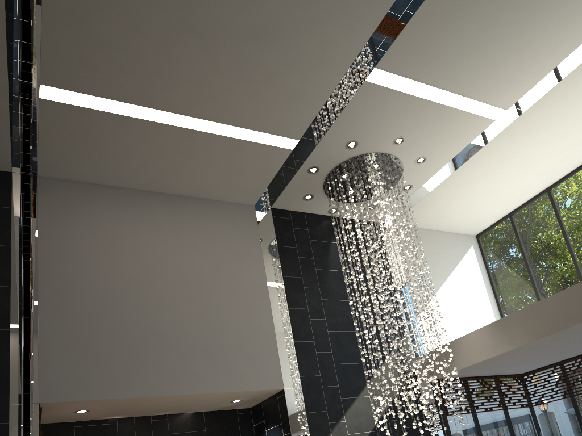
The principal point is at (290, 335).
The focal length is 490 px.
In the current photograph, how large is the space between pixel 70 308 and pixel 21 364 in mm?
903

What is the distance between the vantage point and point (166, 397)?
6.50 meters

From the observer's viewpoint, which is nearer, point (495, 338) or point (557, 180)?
point (495, 338)

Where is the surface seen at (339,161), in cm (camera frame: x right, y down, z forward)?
(73, -263, 740)

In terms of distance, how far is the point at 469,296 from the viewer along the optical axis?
9844 mm

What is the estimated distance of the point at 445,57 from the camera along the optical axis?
5.83 metres

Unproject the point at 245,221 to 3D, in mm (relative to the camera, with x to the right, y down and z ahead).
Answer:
(-733, -1850, 7950)

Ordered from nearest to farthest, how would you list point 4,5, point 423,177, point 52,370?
point 4,5 < point 52,370 < point 423,177

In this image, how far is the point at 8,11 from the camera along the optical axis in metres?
4.50

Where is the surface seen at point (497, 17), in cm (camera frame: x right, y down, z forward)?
(228, -352, 542)

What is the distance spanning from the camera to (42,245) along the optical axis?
634cm

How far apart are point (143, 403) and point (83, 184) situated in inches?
126

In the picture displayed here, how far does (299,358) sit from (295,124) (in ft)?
10.9

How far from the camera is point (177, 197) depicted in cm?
752

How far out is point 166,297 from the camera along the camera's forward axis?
6863mm

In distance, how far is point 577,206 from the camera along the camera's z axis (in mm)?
8678

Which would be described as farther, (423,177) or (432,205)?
(432,205)

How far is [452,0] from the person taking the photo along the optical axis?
5134mm

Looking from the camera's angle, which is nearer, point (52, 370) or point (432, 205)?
point (52, 370)

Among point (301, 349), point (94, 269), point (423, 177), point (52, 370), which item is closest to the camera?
point (52, 370)

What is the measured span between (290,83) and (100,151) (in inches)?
103

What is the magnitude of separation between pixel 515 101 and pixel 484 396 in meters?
4.85

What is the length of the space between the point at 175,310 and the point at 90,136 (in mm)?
2434
